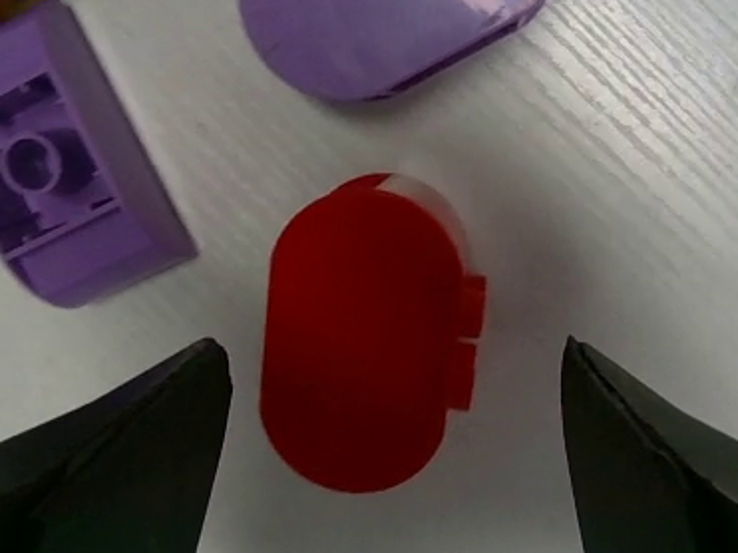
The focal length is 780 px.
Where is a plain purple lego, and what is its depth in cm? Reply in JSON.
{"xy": [24, 116], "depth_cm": 16.5}
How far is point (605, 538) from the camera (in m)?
0.113
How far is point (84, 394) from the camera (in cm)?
19.6
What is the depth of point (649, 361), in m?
0.183
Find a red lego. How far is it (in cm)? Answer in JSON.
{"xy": [374, 305], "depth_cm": 15.2}
